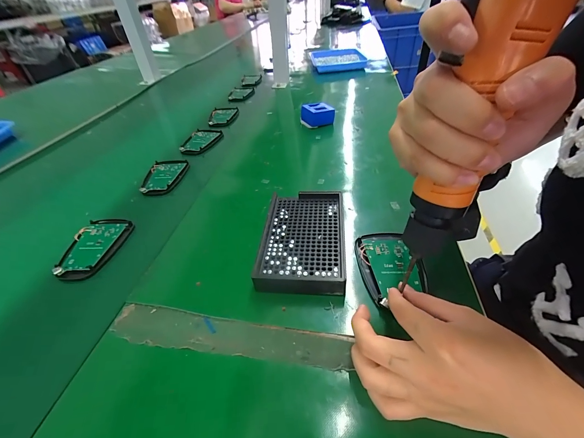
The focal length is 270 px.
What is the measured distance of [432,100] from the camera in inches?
5.37

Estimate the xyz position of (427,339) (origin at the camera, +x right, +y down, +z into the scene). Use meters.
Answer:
(0.084, 0.075, 0.164)

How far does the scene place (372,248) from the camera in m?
0.29

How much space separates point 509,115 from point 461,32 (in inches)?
1.73

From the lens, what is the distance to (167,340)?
0.791 feet

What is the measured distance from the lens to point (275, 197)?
1.144 feet

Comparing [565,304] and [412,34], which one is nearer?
[565,304]

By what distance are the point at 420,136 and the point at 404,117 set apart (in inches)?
1.05

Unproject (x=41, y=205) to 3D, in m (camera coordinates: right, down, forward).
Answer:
(-0.513, -0.028, 0.544)

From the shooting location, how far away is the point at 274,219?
1.078 ft

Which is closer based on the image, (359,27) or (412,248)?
(412,248)

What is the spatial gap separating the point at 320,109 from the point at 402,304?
0.45 meters

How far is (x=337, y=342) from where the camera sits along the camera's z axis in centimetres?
22.7

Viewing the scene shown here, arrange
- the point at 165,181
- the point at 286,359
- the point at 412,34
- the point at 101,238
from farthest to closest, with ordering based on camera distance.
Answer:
the point at 412,34 > the point at 165,181 > the point at 101,238 > the point at 286,359

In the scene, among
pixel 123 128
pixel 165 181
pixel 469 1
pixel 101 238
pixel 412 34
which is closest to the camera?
pixel 469 1

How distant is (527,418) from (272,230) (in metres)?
0.25

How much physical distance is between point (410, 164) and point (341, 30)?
70.30 inches

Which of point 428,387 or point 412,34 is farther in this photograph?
point 412,34

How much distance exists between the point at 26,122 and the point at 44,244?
83.8 cm

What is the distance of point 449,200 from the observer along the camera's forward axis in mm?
159

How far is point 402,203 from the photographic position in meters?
0.35

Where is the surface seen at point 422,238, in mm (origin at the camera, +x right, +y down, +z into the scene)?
(95, 14, 193)

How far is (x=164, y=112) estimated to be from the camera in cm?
84.3
